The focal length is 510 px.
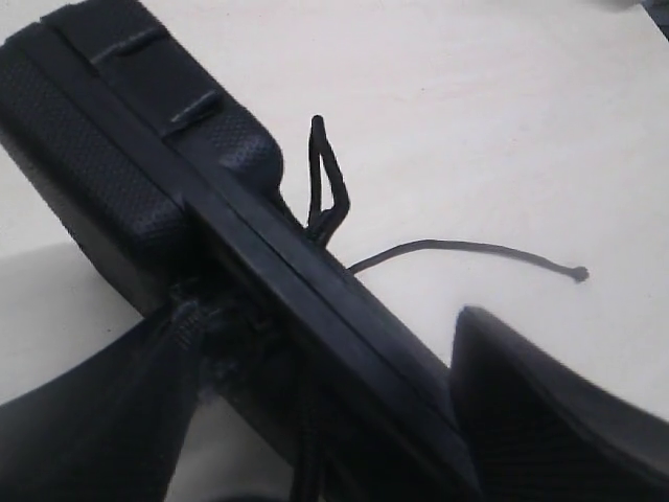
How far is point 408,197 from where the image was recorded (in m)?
0.452

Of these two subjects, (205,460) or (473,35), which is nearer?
(205,460)

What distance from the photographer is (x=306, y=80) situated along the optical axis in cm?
46.9

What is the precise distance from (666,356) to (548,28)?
15.98 inches

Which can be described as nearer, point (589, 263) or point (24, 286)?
point (24, 286)

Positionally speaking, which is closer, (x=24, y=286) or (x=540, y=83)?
(x=24, y=286)

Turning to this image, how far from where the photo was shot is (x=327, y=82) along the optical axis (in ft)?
1.564

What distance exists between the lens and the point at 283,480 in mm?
320

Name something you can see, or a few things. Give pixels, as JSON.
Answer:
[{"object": "case", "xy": [127, 137]}]

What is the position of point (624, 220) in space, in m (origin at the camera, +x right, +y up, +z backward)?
(0.310, 0.008, -0.552)

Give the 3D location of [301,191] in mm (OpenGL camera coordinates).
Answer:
(-25, 29, -414)

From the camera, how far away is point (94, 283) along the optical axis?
32.8 cm

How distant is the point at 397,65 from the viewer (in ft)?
1.712

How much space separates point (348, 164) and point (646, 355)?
332mm

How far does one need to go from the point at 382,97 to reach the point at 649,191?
33.5 centimetres

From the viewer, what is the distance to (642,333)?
49.7 centimetres

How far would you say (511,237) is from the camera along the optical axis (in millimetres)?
479

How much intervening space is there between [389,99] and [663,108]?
41.5 cm
